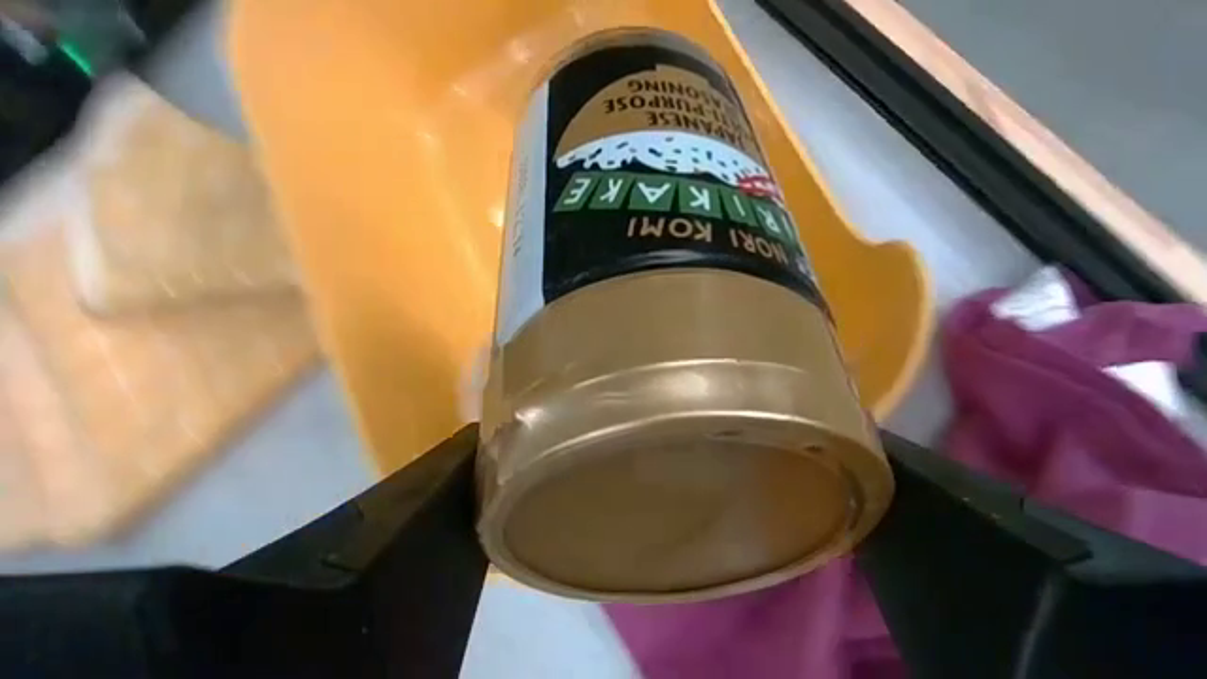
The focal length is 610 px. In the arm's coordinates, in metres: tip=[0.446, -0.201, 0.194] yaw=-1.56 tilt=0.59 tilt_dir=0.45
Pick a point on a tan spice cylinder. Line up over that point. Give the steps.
Tan spice cylinder: pixel (659, 323)
Going straight down, the gripper lands at: (671, 445)
Gap right in the image ≈ 0.005 m
Gap up in the image ≈ 0.016 m
Image right, in the arm's axes = (cos(yaw), sin(yaw)) = (cos(-1.56), sin(-1.56)) = (0.011, -1.000)
Image up, in the arm's axes = (-sin(yaw), cos(yaw)) = (1.000, 0.011)
Move = gap right × image right + gap up × image up = 0.005 × (0.011, -1.000) + 0.016 × (1.000, 0.011) = (0.016, -0.005) m
New position = tip + move = (0.446, -0.201) + (0.016, -0.005) = (0.462, -0.206) m
Length of the move = √(0.016² + (-0.005)²) = 0.017 m
Already lined up (within 0.02 m)? 0.017 < 0.02, so yes
